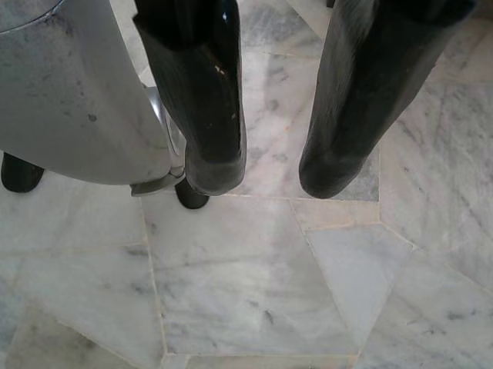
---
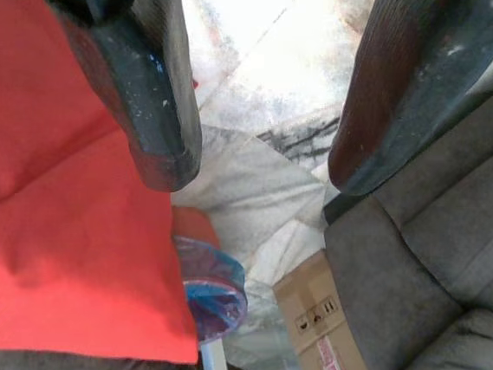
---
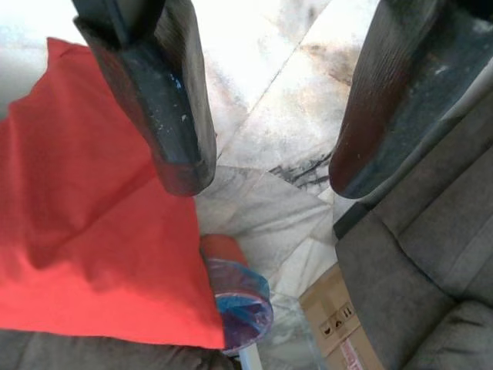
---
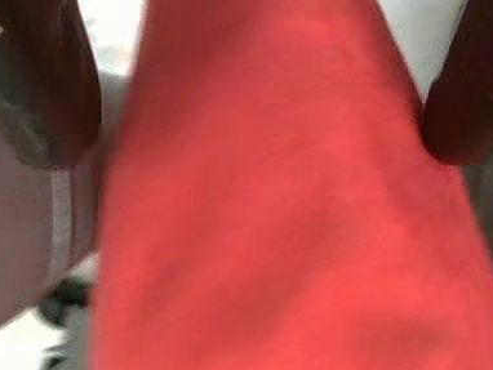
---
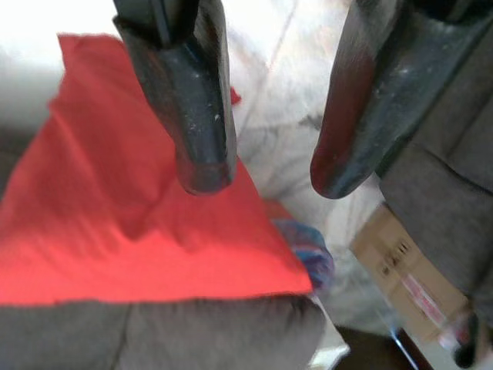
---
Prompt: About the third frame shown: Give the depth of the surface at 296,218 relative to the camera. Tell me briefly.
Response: About 38.5 inches from the camera.

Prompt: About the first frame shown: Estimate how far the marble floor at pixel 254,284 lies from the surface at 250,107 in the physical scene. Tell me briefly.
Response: Somewhere around 14.3 inches.

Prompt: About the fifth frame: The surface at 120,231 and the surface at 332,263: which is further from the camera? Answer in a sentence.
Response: The surface at 332,263 is further away.

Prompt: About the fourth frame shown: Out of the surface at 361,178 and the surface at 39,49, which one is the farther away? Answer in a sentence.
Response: The surface at 361,178 is further away.

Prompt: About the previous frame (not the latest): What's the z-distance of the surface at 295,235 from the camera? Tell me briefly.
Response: Roughly 3.1 inches from the viewpoint.

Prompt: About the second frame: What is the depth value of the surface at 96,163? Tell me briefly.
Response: 12.6 inches from the camera.

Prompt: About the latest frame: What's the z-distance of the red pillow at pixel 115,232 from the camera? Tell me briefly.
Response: Depth: 11.3 inches.

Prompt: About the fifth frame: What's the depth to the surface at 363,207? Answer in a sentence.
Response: I'd estimate 43.6 inches.

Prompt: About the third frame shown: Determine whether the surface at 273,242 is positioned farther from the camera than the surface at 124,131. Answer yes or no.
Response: Yes.

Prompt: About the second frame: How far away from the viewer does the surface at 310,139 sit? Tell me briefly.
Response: Estimated at 32.8 inches.

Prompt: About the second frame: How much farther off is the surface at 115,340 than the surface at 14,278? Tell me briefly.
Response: by 2.2 inches

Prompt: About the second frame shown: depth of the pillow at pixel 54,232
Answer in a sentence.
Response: The camera is 10.1 inches from the pillow at pixel 54,232.

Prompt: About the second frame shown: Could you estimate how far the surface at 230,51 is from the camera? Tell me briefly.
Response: Looks like 25.9 inches.

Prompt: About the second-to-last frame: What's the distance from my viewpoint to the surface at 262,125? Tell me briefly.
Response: Maybe 3.3 inches.

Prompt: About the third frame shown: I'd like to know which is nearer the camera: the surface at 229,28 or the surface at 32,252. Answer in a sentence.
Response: The surface at 32,252 sits closer.

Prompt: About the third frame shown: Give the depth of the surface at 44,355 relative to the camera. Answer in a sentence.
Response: It's 14.4 inches away.

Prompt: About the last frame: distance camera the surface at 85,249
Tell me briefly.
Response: Roughly 10.8 inches.

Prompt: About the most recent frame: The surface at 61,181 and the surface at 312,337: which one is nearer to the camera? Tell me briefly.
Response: Looks like the surface at 61,181.

